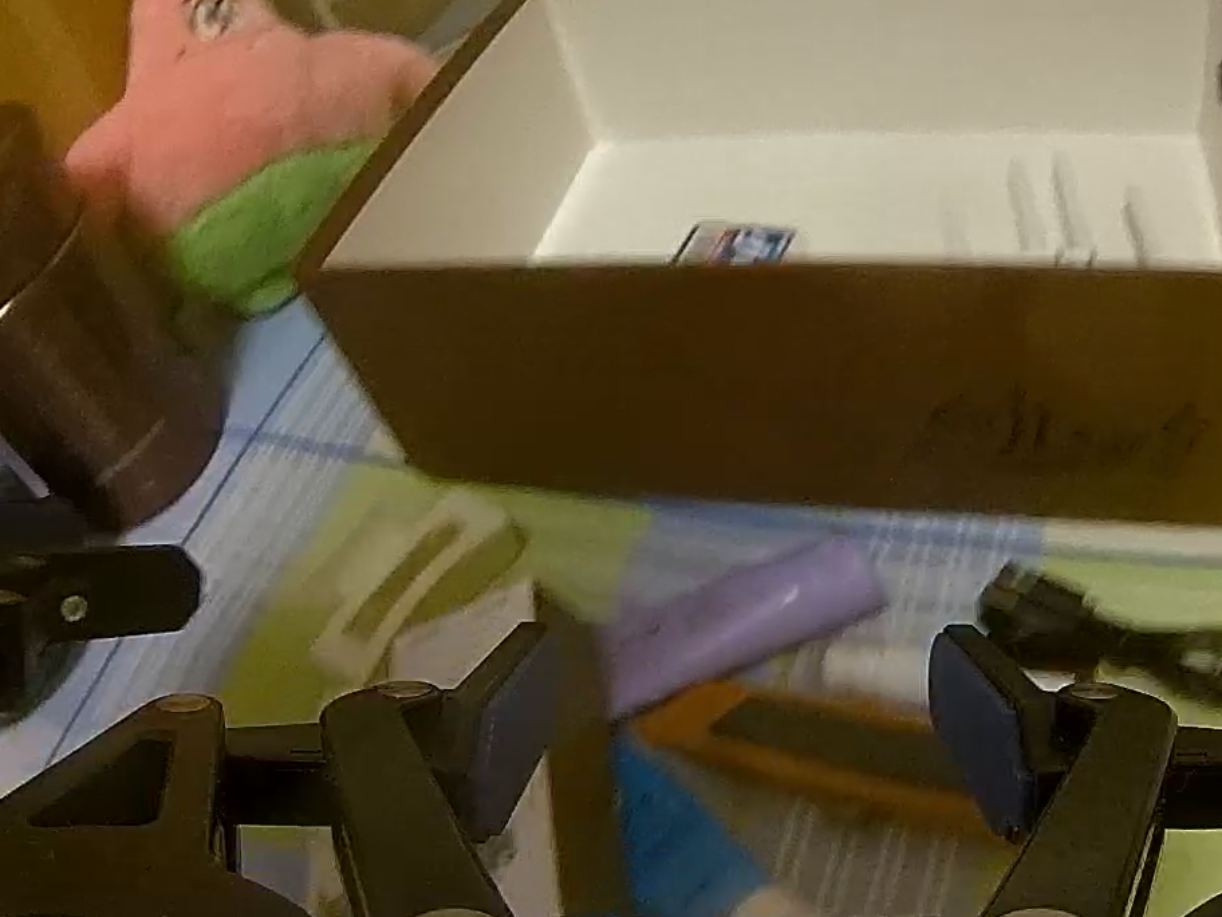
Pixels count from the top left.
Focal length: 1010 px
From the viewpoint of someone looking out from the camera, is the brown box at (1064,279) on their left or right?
right
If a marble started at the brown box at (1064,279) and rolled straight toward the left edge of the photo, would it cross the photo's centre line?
yes
